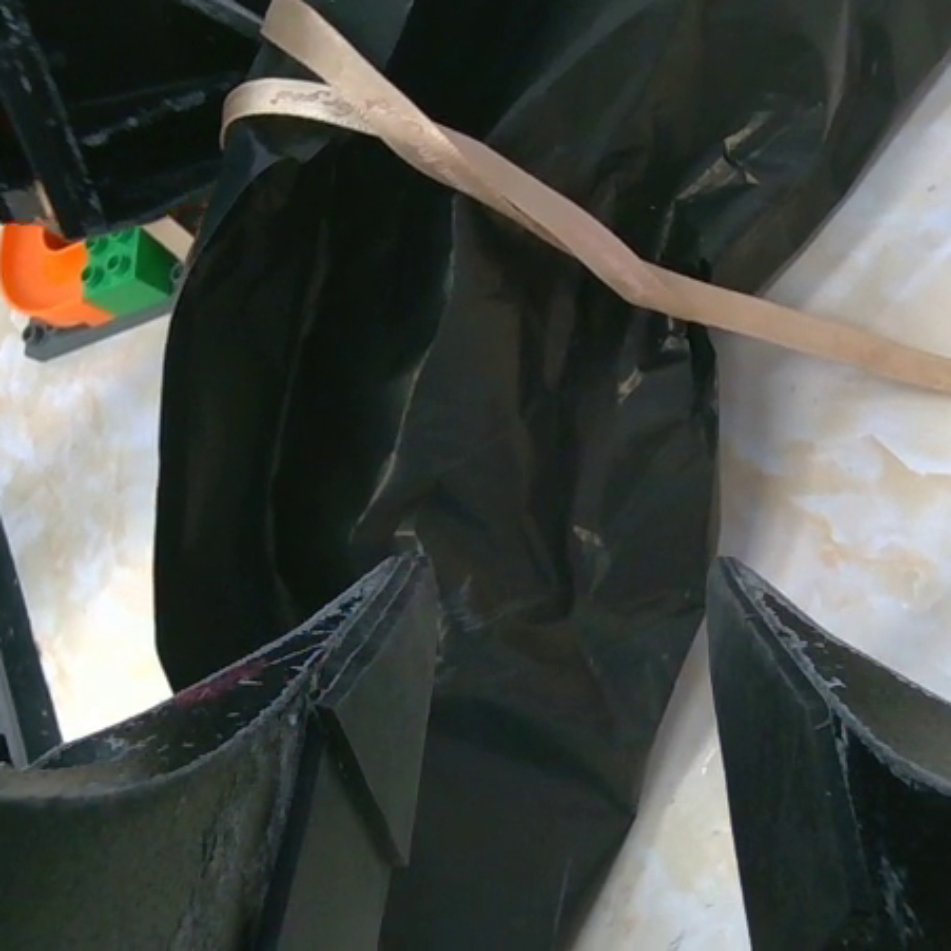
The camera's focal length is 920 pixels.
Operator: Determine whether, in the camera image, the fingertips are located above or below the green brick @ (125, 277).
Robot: Below
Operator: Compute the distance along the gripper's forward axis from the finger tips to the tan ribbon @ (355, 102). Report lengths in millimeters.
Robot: 97 millimeters
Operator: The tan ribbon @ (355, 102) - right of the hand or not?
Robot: No
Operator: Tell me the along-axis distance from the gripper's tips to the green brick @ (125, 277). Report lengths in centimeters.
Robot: 22.2 centimeters
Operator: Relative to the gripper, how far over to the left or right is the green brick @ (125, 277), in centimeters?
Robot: Left by 19.0 centimeters
